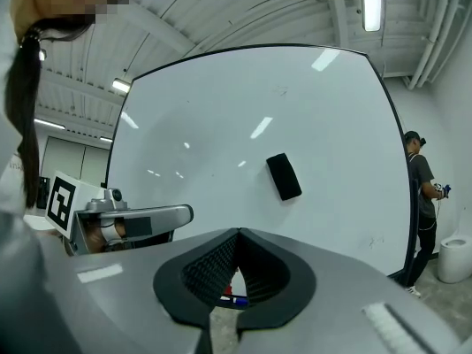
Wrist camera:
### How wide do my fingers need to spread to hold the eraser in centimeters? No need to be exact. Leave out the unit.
5

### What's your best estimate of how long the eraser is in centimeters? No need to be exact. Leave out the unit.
11

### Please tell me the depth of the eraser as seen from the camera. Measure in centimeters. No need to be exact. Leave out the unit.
31

